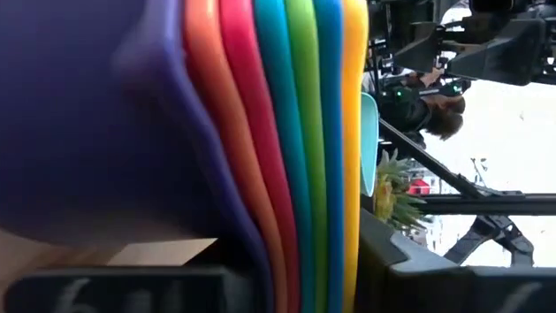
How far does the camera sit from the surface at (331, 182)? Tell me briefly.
The z-distance from the camera to the surface at (331, 182) is 6.6 cm.
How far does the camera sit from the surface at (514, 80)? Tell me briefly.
The z-distance from the camera to the surface at (514, 80) is 27.4 cm.
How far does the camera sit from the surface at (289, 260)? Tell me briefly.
The z-distance from the camera to the surface at (289, 260) is 7.2 cm.
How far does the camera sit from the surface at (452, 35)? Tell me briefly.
The z-distance from the camera to the surface at (452, 35) is 32.8 cm.
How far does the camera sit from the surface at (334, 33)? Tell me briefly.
The z-distance from the camera to the surface at (334, 33) is 5.7 cm.
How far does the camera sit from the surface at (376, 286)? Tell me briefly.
The z-distance from the camera to the surface at (376, 286) is 6.5 cm.
